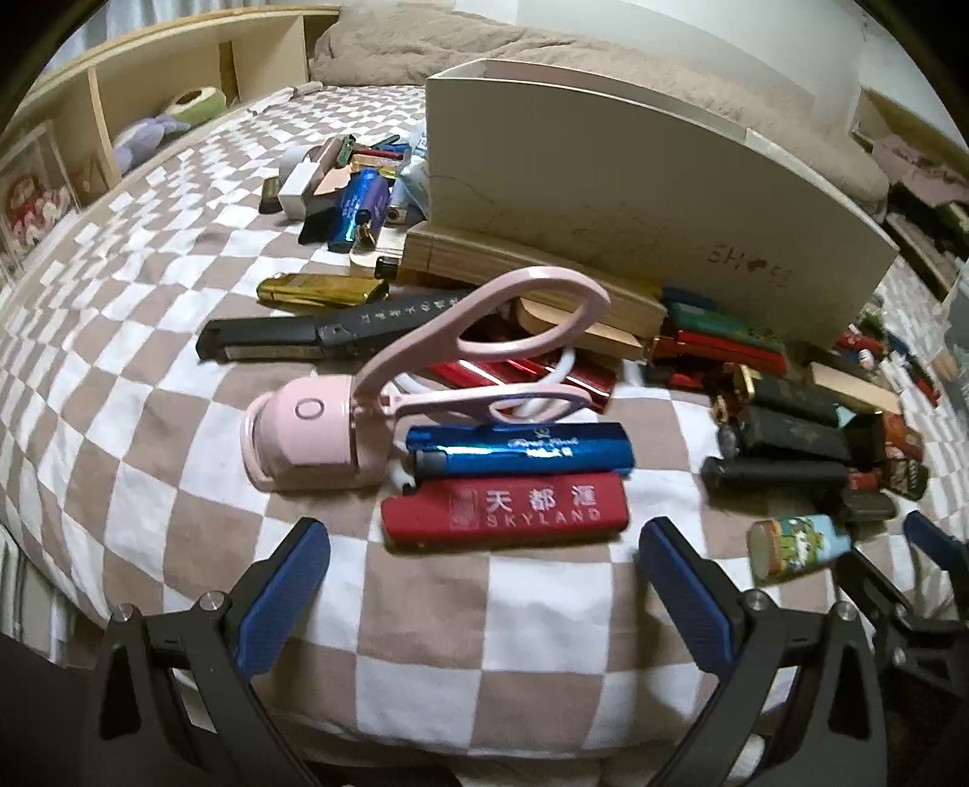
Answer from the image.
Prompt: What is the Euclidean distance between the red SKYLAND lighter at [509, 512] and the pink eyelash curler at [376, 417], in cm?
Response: 5.0 centimeters

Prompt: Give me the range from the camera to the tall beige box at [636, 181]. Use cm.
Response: 13.4 centimeters

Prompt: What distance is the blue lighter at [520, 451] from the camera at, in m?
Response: 0.123 meters

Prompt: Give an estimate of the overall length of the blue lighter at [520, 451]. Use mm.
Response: 78 millimeters

